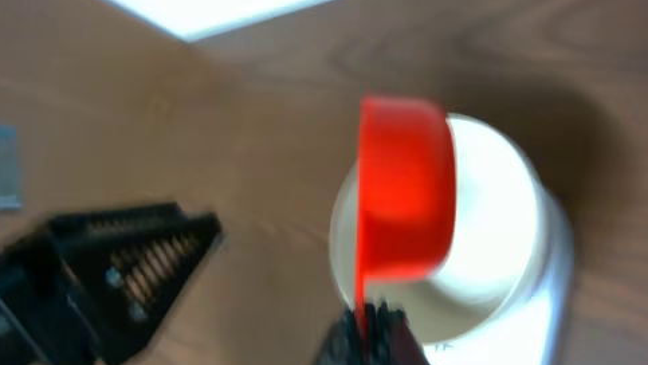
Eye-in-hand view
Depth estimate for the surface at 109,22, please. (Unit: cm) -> 88.3
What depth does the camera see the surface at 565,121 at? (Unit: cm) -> 35.3
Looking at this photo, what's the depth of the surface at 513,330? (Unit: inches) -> 12.5
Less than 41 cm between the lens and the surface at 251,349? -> nope
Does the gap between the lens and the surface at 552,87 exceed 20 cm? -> yep
